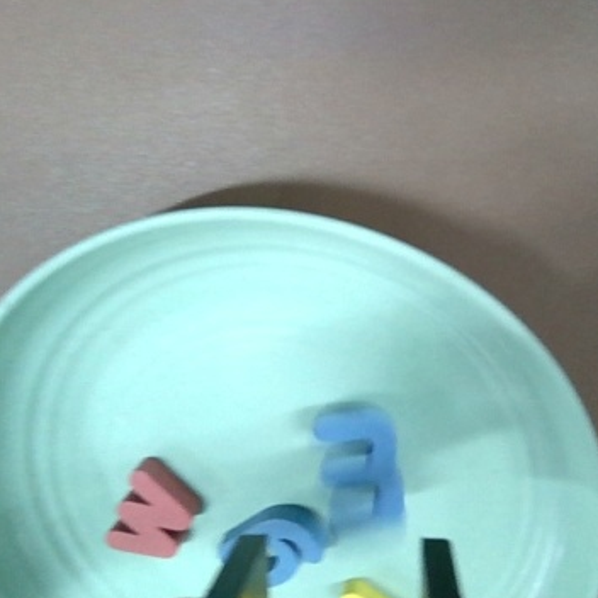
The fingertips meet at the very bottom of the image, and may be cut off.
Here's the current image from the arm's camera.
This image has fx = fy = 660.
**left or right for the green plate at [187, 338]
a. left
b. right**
a. left

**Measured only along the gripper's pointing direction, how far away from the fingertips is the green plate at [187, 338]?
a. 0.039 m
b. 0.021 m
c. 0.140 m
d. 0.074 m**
a. 0.039 m

